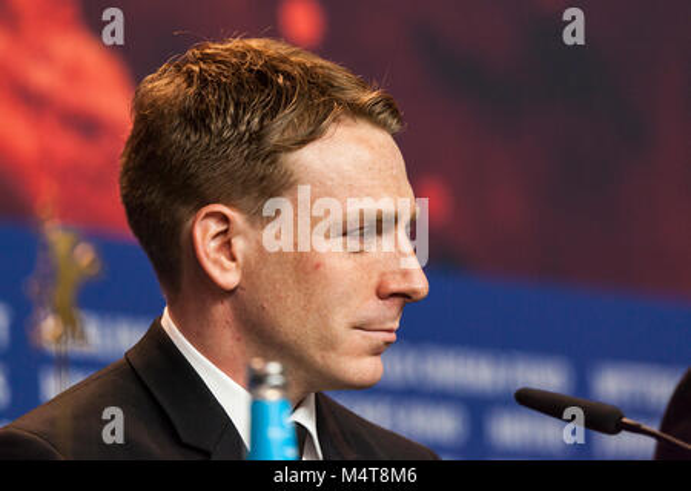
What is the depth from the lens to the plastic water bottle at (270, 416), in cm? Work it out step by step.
Opposite edges: (274, 361), (273, 460)
True size parallel to the image plane: about 5.6 cm
Size in pixels = sqrt((274 - 273)^2 + (460 - 361)^2) = 99 px
Focal length: about 4120 px
Distance from the camera = focal length * true size / size in pixels = 4120 * 5.6 / 99 = 233.1 cm
